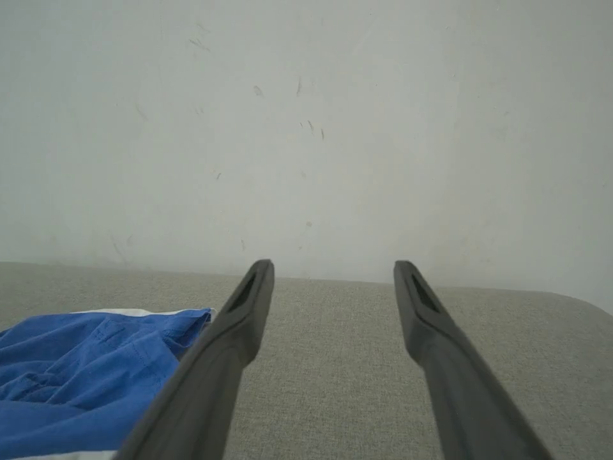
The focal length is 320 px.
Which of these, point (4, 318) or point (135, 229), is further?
point (135, 229)

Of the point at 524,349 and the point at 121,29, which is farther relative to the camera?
the point at 121,29

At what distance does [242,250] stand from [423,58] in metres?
0.437

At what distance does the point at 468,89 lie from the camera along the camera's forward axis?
41.3cm

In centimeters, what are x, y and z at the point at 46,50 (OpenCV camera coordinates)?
(-40.5, -28.0, 50.4)

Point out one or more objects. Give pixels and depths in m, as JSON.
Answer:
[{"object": "pale wall", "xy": [337, 127], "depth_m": 0.471}]

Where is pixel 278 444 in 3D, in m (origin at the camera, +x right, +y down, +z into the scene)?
(-0.020, 0.155, 0.228)

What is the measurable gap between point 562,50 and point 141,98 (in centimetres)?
60.9

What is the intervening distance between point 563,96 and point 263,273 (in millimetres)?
510

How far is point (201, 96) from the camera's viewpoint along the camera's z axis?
1.606ft

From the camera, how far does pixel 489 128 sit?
0.430m

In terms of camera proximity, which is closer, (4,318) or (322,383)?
(322,383)

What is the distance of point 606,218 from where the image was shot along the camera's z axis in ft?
1.477

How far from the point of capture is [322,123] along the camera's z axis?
1.553 ft

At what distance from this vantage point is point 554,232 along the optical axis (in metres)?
0.478

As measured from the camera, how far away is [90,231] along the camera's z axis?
2.152ft

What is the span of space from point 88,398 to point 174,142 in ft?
1.329

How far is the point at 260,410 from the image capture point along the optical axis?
0.253 meters
